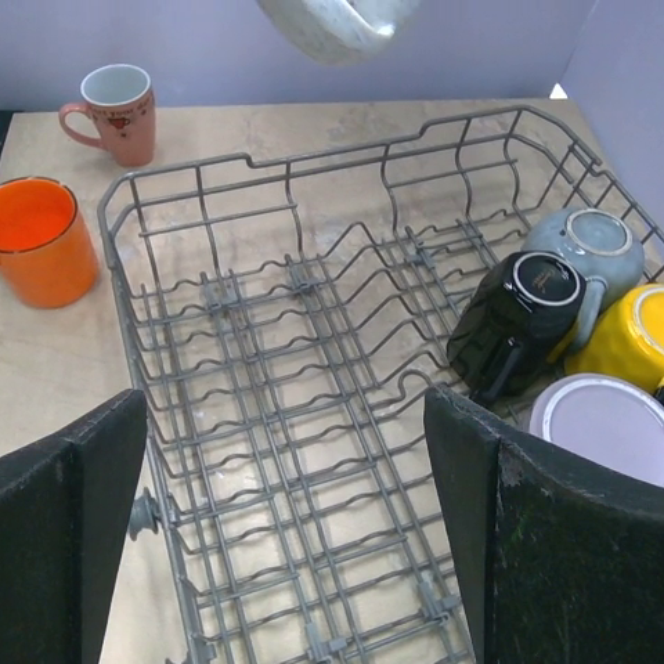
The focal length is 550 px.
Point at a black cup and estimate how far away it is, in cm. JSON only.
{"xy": [523, 307], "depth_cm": 37.6}
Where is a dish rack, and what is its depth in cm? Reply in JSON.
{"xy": [293, 291], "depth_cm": 51.1}
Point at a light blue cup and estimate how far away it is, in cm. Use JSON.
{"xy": [591, 238], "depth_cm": 43.8}
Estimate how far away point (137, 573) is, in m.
0.39
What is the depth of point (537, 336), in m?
0.38
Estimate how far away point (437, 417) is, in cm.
13.6
